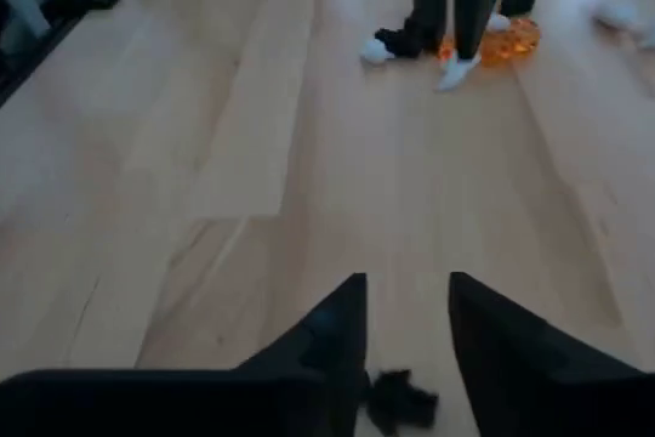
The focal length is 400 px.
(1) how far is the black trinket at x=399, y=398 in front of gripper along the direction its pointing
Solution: 8mm
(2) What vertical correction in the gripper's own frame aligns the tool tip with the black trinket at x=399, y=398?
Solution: down: 48mm
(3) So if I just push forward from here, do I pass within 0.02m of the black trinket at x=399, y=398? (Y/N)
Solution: N
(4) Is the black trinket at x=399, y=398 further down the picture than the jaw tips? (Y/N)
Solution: Y
